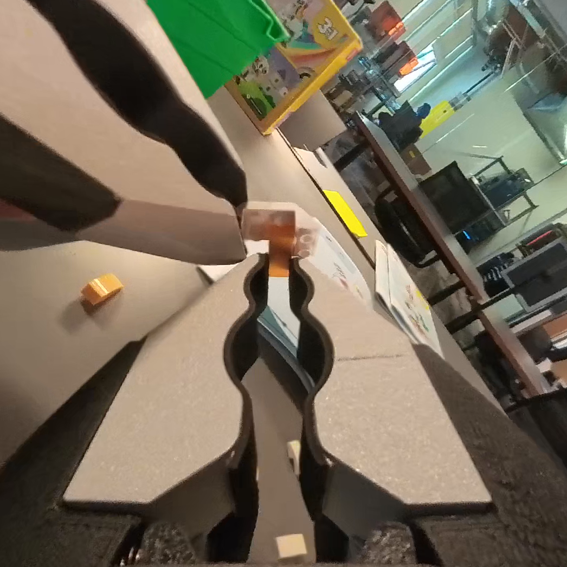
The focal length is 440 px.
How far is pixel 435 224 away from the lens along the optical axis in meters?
2.326

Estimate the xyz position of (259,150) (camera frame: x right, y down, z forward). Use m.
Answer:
(-0.025, -0.142, 0.479)

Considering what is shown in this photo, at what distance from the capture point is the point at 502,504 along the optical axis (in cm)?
6.3

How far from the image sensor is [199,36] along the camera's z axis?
11.98 inches

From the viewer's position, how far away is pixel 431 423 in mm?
76

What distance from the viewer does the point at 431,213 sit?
255.6cm

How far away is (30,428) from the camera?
0.452 ft

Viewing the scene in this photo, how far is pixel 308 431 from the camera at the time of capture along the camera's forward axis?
0.075 meters

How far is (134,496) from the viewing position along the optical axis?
64 mm

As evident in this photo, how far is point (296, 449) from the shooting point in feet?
0.745

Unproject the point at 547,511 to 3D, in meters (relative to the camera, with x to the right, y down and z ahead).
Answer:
(0.038, 0.033, 0.062)
